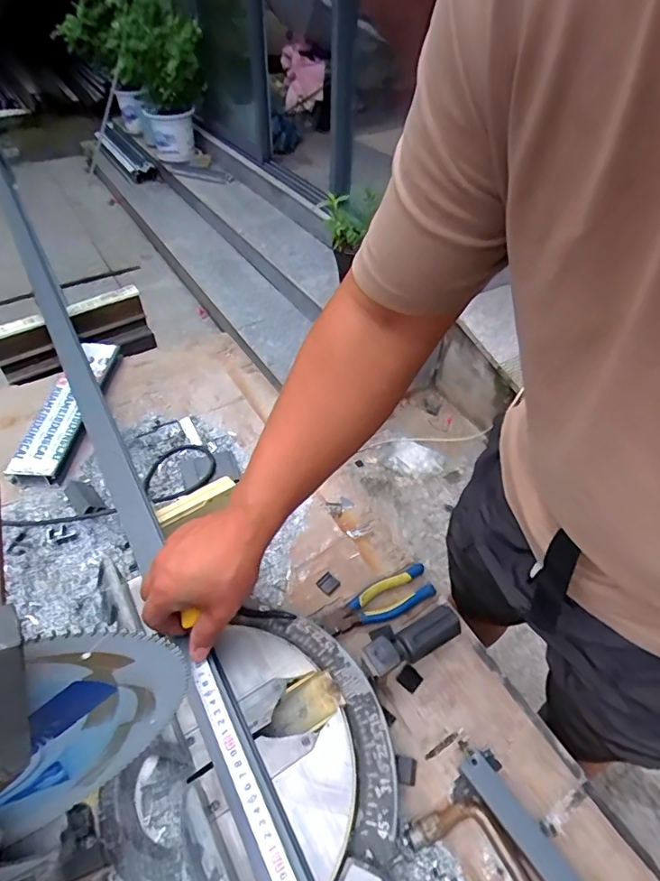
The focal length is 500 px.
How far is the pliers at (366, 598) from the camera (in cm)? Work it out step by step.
Edges: (319, 624), (424, 571)
Actual span across the line of sight ≈ 15.7 cm
Apparent span = √((424 - 319)² + (624 - 571)²) = 118 px
Depth = focal length · actual span / apparent span = 500 · 15.7 / 118 = 66.5 cm
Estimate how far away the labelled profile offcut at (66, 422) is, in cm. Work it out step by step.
Edges: (106, 343), (28, 479)
Actual span across the line of sight ≈ 28.7 cm
Apparent span = √((106 - 28)² + (479 - 343)²) = 157 px
Depth = focal length · actual span / apparent span = 500 · 28.7 / 157 = 91.4 cm
